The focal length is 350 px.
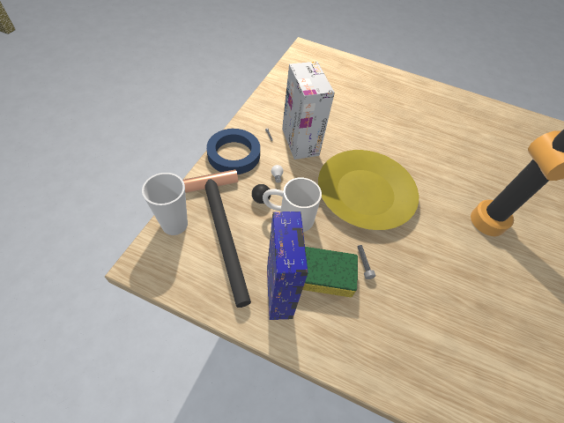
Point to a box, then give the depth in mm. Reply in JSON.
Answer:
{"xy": [285, 264], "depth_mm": 433}

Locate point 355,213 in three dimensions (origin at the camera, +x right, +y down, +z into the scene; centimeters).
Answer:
(14.5, 0.4, 69.9)

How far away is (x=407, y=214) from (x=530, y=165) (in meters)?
0.213

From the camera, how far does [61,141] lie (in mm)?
1642

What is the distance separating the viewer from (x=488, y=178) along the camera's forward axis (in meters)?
0.792

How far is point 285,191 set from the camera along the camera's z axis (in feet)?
2.036

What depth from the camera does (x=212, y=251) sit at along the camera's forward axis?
0.634m

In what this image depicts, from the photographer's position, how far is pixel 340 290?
0.585 metres

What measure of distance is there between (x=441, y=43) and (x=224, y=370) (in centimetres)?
244.3

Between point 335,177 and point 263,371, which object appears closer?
point 335,177

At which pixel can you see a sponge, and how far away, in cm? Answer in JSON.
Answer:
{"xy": [331, 272], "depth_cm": 59.0}

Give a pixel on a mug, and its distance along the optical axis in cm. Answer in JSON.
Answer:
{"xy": [299, 196], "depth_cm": 68.5}

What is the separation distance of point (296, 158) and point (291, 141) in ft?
0.125

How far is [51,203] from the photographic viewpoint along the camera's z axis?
145.0cm

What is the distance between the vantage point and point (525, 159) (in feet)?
2.741

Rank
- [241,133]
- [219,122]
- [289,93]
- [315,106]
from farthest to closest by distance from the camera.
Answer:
[219,122]
[241,133]
[289,93]
[315,106]

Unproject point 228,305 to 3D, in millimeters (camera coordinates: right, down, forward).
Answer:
(-87, 154, 581)

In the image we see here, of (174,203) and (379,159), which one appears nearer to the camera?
(174,203)

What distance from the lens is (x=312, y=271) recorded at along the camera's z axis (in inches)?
23.15

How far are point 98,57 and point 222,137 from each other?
1.713 m
